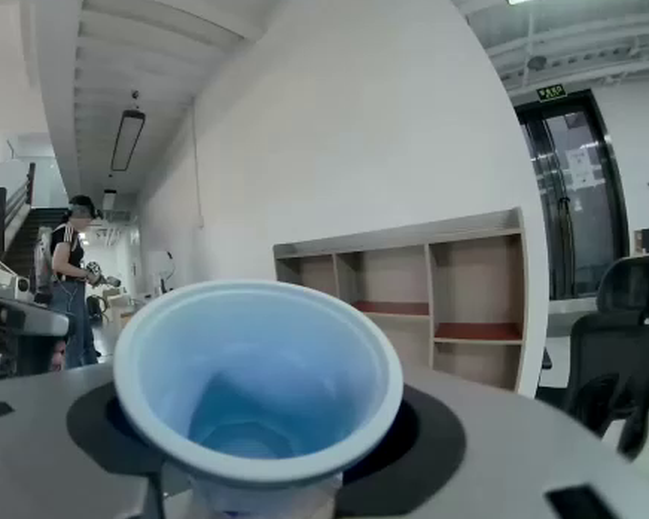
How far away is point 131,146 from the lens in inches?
59.88

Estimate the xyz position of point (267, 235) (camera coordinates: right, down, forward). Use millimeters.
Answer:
(-313, -132, 1206)

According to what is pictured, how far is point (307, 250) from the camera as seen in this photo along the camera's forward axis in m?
1.030

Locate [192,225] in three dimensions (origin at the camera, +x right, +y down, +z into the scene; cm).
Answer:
(-119.1, -31.1, 179.5)

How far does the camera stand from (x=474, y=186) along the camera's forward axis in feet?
2.106

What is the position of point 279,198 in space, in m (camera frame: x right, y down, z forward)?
(-0.228, -0.318, 1.119)

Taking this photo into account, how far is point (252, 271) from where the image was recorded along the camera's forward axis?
1316 mm

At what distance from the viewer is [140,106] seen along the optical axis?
1.414 m

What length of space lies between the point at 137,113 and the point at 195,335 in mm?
2153

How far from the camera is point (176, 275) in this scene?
2192mm

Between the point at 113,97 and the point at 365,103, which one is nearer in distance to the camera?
the point at 365,103

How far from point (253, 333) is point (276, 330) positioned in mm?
11

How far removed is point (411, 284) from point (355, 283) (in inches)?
8.30

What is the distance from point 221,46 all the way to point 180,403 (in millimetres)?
2093

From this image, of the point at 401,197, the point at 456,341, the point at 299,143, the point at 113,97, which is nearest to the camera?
the point at 456,341

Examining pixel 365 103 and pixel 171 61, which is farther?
pixel 171 61

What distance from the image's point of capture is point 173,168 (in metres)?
2.018

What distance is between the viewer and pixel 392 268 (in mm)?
829

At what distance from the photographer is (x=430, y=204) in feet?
2.381

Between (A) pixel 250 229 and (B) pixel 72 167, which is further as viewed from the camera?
(B) pixel 72 167

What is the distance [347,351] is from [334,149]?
942 mm

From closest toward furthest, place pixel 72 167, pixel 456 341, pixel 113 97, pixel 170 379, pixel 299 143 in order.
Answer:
pixel 170 379
pixel 456 341
pixel 299 143
pixel 113 97
pixel 72 167

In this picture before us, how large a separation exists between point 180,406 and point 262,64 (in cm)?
161.8
